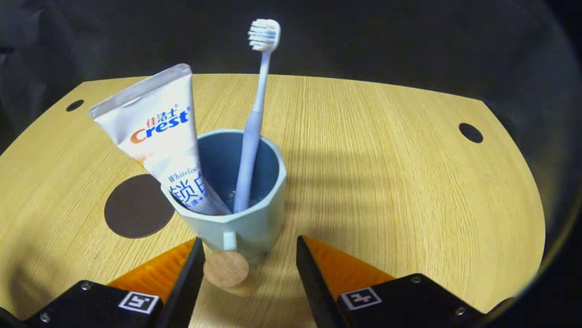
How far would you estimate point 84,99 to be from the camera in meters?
0.38

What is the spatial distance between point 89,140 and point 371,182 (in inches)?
17.48

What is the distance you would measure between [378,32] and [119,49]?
21.59 inches

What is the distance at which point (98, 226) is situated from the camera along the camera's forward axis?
7.20 inches

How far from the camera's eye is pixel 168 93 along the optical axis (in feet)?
0.28

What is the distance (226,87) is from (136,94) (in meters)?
0.34

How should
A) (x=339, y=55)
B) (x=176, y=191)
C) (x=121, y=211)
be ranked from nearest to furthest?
(x=176, y=191) → (x=121, y=211) → (x=339, y=55)

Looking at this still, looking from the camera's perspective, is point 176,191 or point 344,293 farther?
point 176,191

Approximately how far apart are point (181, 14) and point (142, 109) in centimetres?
36.3

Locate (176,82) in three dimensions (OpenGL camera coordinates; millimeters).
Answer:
(-49, 40, -85)

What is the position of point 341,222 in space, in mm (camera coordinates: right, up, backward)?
(52, -66, -221)

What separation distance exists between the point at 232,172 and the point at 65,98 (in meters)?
0.66

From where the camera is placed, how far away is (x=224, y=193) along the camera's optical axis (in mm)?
210

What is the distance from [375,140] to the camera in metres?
0.31

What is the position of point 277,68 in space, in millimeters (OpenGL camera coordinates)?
(-20, 207, -407)

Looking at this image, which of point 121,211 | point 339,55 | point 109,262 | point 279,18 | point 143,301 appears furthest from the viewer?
point 339,55

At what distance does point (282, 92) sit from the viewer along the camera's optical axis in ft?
1.26

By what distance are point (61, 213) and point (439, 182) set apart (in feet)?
1.64

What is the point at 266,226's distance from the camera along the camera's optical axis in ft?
0.47

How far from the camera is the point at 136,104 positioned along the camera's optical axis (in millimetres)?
78

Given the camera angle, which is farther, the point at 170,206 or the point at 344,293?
the point at 170,206

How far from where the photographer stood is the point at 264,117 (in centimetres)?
33.5
